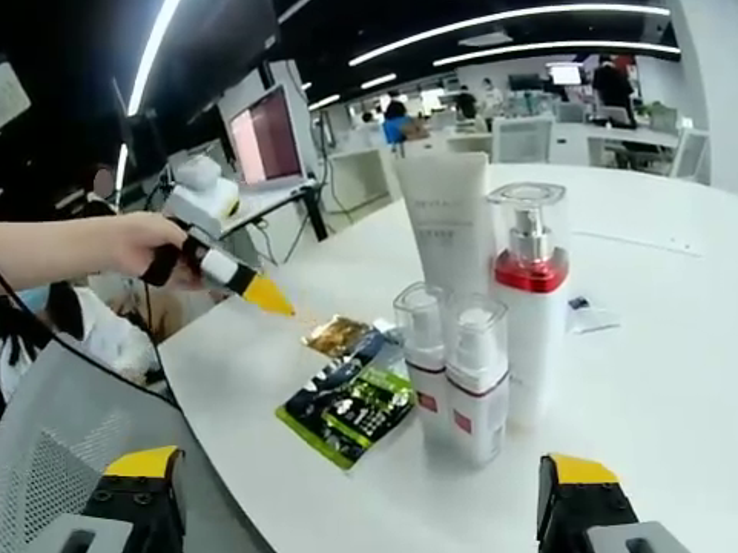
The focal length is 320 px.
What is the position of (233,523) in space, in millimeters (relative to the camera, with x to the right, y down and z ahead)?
(-103, 189, 180)

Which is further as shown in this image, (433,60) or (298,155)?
(433,60)

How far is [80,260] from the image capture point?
0.230 metres

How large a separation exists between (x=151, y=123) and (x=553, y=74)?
16.710 feet

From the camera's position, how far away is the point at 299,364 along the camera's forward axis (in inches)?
13.50

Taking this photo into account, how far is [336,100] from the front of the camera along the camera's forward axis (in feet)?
15.382

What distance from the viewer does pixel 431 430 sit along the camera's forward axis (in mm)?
204

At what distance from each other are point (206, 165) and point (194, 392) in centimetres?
27.0

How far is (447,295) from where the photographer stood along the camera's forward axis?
17.0cm

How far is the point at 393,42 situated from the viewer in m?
4.019

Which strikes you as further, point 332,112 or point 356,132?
point 332,112

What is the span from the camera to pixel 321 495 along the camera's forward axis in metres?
0.192

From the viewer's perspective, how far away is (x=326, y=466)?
216 mm

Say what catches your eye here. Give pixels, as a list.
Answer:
- table (700, 384)

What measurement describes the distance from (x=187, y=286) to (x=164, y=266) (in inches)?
1.45

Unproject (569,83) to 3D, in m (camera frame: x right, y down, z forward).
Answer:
(2.996, -2.927, 3.482)

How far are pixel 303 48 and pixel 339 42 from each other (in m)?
0.553

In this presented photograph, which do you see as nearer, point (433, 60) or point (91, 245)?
point (91, 245)
